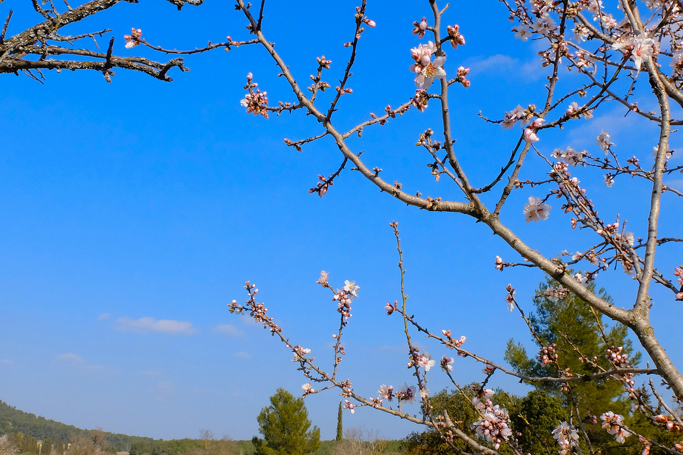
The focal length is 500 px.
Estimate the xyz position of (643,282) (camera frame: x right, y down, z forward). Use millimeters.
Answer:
(794, 147, 1361)

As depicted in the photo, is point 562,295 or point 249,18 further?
point 562,295

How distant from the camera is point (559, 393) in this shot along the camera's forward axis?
17.6m

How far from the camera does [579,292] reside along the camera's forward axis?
1.33 metres

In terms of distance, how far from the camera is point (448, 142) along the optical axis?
126 cm

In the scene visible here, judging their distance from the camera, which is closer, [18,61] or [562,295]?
[18,61]

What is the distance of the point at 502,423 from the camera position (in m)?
2.54

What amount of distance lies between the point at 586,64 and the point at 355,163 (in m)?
2.20

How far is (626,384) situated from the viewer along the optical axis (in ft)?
7.45

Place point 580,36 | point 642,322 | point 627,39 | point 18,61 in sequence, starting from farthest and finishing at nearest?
point 580,36, point 18,61, point 627,39, point 642,322

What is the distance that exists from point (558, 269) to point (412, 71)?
63 cm

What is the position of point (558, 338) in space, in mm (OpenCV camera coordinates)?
(6982, 3592, 16513)

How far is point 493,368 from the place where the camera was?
218 centimetres

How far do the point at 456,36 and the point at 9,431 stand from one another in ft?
255

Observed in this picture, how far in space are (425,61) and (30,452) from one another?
178 feet

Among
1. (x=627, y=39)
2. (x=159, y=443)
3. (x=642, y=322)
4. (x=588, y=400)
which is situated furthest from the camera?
(x=159, y=443)

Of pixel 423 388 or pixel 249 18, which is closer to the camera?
pixel 249 18

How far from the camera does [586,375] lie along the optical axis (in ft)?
5.50

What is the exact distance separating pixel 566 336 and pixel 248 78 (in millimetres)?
1773

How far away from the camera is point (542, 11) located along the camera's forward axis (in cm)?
272

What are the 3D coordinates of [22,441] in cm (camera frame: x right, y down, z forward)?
(-2935, 1969, 4453)

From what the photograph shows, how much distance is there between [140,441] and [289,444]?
35.6 m

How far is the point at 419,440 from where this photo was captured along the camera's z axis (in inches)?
637
